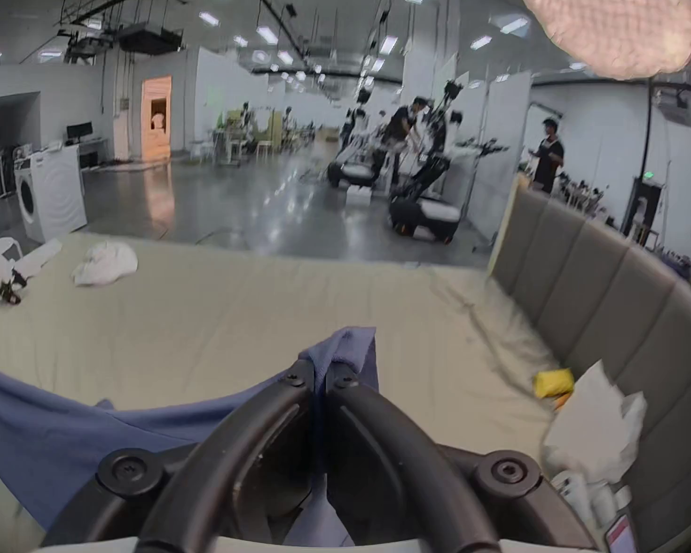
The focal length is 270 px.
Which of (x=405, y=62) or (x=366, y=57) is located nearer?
(x=405, y=62)

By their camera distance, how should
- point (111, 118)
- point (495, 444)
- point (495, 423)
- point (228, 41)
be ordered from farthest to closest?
1. point (228, 41)
2. point (111, 118)
3. point (495, 423)
4. point (495, 444)

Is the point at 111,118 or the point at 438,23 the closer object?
the point at 438,23

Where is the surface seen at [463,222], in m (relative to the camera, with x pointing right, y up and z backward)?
(1.493, 0.644, -3.120)

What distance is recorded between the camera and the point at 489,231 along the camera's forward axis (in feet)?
8.435

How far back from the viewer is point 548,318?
2.004 ft

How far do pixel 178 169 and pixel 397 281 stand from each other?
17.771ft

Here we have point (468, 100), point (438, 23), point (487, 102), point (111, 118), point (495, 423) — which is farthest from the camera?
point (111, 118)

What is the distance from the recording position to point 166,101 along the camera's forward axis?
4752mm

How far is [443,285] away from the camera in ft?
2.736

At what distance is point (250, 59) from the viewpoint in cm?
499.8

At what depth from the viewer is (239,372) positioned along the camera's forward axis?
467mm

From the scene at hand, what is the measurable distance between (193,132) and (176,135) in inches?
21.35

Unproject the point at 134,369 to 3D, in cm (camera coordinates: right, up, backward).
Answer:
(-40.7, -19.9, -39.8)

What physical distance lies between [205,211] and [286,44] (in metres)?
5.707

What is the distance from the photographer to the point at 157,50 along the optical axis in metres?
3.776

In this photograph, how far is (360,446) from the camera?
2.76 inches

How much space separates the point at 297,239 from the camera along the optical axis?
2.198 m

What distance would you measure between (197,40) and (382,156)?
6.016m

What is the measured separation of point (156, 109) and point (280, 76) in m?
3.485

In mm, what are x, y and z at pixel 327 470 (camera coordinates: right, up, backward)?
(-5, -80, -92)

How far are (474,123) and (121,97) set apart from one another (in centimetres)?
784.3
